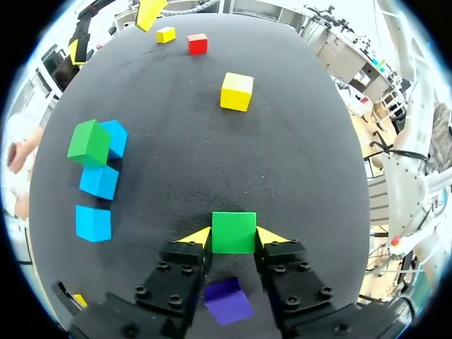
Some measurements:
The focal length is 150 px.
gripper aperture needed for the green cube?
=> about 3 centimeters
